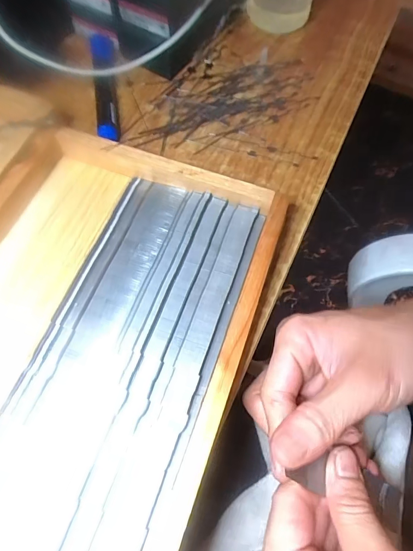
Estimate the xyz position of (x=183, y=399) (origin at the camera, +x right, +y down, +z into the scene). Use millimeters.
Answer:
(-13, 72, 217)

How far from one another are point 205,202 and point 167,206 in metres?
0.029

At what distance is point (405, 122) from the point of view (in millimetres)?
1448

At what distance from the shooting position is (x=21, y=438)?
210mm

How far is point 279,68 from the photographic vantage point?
0.365 metres

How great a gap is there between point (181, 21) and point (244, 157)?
135 millimetres

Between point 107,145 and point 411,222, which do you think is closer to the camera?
point 107,145

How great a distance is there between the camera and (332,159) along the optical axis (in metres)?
0.316

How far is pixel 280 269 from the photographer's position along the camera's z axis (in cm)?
26.9

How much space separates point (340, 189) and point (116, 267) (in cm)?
116.9

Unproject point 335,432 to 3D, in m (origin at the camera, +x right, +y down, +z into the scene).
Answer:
(0.066, 0.081, 0.190)

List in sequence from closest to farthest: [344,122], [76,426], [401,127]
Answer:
[76,426]
[344,122]
[401,127]

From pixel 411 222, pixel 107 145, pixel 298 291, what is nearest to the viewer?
pixel 107 145

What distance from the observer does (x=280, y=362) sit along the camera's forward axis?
0.225 m

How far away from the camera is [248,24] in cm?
39.6

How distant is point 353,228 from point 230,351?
42.59 inches

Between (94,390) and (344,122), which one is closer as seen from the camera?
(94,390)

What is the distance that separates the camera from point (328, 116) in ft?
1.111

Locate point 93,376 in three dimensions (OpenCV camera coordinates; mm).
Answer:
(-68, 60, 222)

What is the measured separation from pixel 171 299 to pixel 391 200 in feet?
4.161

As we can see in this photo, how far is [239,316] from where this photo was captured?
8.87 inches

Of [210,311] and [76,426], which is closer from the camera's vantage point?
[76,426]

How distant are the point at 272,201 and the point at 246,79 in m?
0.166
